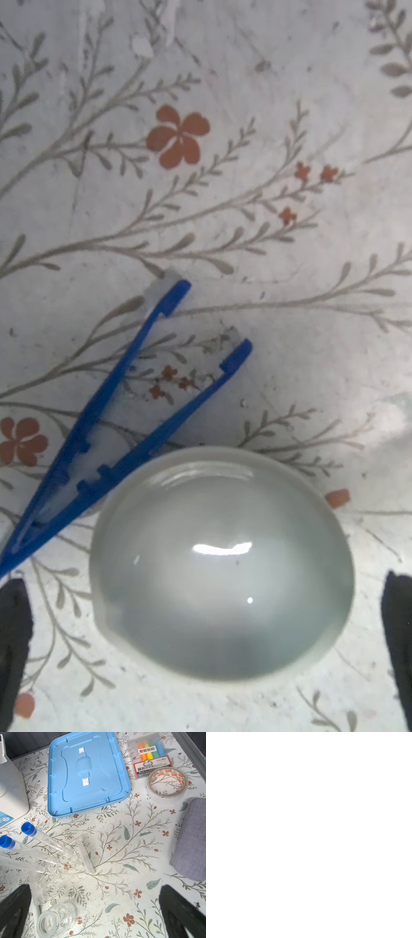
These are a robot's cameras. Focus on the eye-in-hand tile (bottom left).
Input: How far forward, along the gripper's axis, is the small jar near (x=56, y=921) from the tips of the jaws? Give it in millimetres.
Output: 58
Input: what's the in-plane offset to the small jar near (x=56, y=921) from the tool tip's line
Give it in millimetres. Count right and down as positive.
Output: (-60, 148)
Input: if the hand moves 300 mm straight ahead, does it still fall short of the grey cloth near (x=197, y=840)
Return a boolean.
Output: False
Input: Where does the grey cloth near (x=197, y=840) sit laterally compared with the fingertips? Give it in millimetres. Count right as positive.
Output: 189
